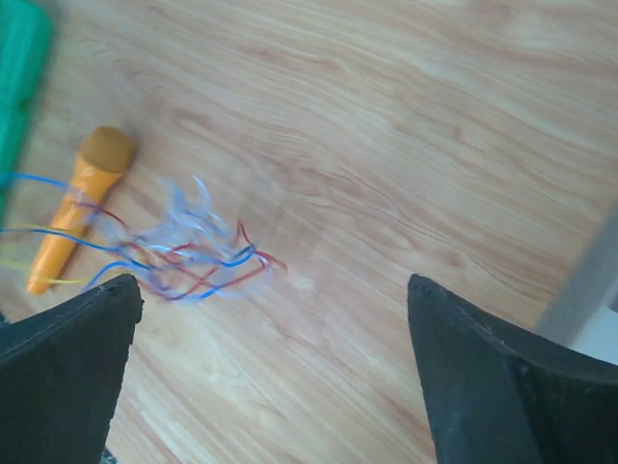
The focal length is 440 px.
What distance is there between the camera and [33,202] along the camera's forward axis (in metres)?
0.544

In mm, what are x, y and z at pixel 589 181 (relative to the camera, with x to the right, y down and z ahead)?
(161, -29, 261)

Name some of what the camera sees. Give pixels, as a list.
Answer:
- cables (199, 253)

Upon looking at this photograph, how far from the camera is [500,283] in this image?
0.929 feet

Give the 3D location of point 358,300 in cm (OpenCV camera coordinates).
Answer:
(3.6, 5.1, 32.9)

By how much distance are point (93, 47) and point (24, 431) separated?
1.672 feet

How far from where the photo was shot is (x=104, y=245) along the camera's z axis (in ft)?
1.554

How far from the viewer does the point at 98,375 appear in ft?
0.375

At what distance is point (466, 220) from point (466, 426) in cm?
21.2

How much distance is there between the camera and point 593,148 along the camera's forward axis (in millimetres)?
260

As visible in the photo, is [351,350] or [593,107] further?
[351,350]

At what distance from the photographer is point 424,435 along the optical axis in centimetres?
30.5

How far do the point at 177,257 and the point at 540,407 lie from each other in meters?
0.386

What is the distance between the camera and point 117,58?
465 millimetres

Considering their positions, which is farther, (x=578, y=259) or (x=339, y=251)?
(x=339, y=251)

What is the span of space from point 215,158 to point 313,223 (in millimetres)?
117

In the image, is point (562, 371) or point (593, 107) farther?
point (593, 107)

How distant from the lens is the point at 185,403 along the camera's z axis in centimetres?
41.4
